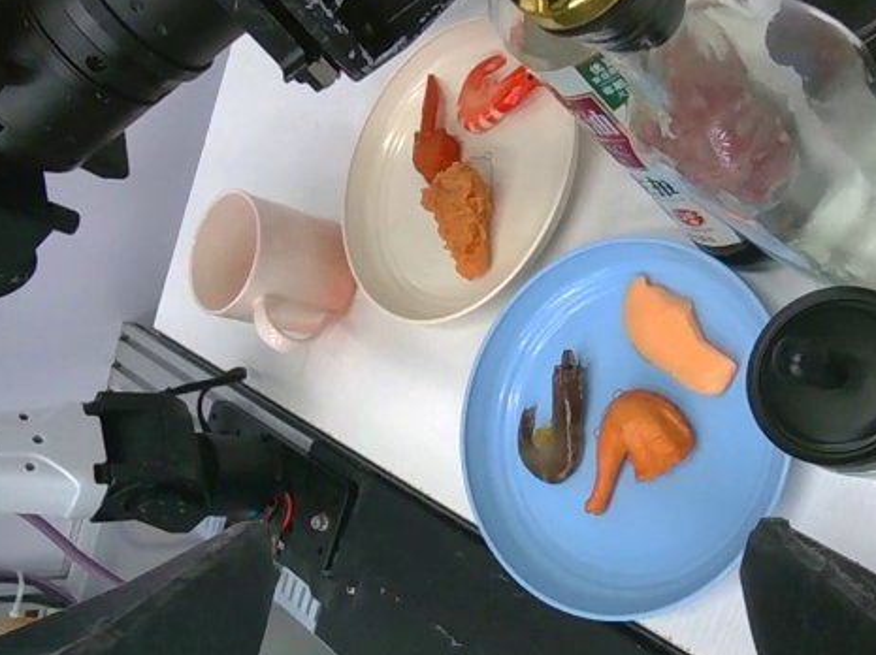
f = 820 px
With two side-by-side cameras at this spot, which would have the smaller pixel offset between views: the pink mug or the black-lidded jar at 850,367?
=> The pink mug.
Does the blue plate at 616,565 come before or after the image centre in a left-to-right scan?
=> After.
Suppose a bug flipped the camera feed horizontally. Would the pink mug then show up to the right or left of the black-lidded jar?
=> Right.
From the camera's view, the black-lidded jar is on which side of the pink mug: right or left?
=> Right.
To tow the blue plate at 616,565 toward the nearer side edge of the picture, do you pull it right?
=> Yes.
